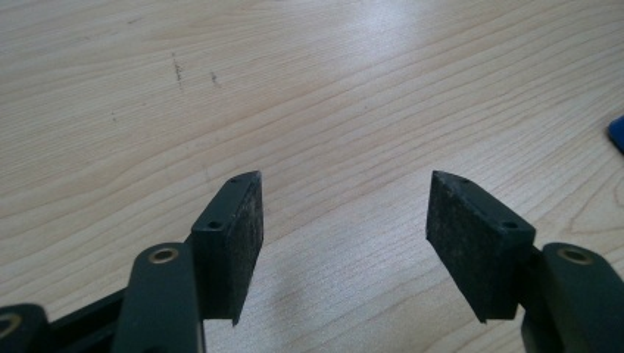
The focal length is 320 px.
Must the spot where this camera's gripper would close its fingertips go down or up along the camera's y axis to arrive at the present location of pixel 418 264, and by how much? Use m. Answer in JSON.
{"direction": "down", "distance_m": 0.029}

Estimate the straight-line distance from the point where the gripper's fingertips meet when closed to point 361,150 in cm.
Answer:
5.9

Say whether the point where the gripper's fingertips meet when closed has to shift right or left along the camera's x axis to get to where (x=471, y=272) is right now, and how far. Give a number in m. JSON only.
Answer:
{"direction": "right", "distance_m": 0.030}

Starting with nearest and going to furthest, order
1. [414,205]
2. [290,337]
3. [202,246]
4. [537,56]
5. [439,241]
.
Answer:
[202,246]
[439,241]
[290,337]
[414,205]
[537,56]

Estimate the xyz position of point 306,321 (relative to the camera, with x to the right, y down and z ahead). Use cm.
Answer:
(-0.2, 5.7, 12.6)

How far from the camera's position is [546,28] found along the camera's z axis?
0.675 ft

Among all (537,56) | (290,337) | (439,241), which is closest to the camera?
(439,241)

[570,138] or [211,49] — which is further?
[211,49]

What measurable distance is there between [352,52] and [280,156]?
0.297ft

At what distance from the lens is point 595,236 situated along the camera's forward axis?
13.5cm

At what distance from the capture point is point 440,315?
0.405 ft

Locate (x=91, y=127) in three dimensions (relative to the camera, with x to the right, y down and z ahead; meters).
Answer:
(-0.129, -0.029, 0.186)

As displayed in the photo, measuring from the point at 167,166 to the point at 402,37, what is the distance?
16.7 cm

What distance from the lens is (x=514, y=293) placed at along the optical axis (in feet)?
0.23

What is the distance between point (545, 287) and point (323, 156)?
116mm

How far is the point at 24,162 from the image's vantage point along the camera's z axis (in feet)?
0.58

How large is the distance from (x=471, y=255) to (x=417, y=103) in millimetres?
120

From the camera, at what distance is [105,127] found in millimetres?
185

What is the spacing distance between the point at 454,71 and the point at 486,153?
0.199 feet

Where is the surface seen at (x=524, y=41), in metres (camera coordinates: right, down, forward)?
(0.135, -0.086, 0.201)

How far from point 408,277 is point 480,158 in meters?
0.07

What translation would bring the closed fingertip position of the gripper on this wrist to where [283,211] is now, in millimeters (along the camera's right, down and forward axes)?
(-23, 9, 37)

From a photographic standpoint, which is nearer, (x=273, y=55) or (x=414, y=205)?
(x=414, y=205)

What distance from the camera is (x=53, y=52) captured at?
225mm

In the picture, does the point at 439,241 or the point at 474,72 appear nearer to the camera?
the point at 439,241

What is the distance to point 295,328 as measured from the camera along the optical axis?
0.408ft

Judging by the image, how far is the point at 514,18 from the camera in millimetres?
213
